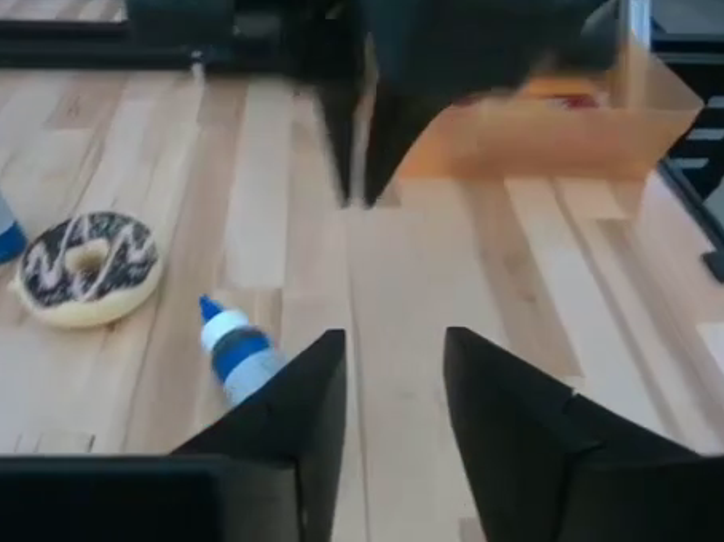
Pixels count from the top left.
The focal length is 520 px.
> If a vertical crop line were drawn between the bottle at (x=235, y=348) and the dark donut at (x=88, y=267), which side, right or left, should you keep to retain the bottle at (x=235, y=348)?
[1] right [2] left
[1]
> From the camera's view, the space between the dark donut at (x=88, y=267) and the bottle at (x=235, y=348) lies on which side of the dark donut at (x=88, y=267), left or right?
[1] right [2] left
[1]
